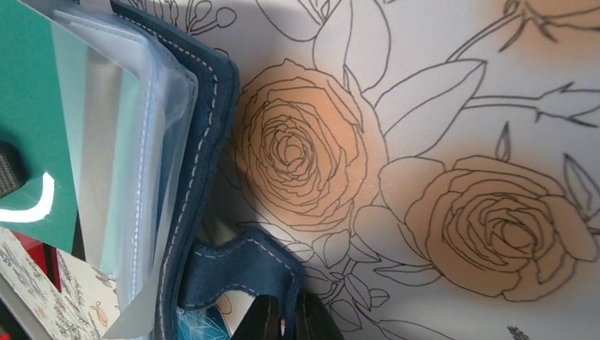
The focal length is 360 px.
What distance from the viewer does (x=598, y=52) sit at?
48 millimetres

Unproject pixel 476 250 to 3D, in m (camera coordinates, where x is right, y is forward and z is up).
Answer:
(0.031, 0.065, -0.014)

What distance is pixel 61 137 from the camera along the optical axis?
11.1cm

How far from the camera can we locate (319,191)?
80mm

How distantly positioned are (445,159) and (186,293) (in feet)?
0.299

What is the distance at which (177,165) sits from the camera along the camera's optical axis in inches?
3.56

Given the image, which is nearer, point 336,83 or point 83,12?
point 336,83

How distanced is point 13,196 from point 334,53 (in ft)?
0.422

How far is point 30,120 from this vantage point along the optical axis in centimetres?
11.2

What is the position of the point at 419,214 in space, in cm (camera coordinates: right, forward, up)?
(2.2, 6.9, -0.8)

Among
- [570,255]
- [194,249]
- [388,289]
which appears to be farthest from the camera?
[194,249]

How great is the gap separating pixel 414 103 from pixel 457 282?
0.114 feet

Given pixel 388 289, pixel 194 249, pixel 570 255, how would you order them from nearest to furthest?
pixel 570 255 < pixel 388 289 < pixel 194 249

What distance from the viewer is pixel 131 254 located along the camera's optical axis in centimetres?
10.7

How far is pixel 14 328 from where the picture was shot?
32.7 cm

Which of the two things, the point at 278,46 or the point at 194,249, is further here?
the point at 194,249

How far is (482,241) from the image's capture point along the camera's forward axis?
0.210ft

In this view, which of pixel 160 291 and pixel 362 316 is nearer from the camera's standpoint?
pixel 362 316

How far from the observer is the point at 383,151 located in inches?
2.73

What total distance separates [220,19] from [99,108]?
44mm

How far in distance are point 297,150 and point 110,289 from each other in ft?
0.477

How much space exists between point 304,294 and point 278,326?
0.043 feet

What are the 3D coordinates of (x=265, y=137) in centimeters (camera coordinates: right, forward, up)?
(-0.8, 8.5, 0.7)
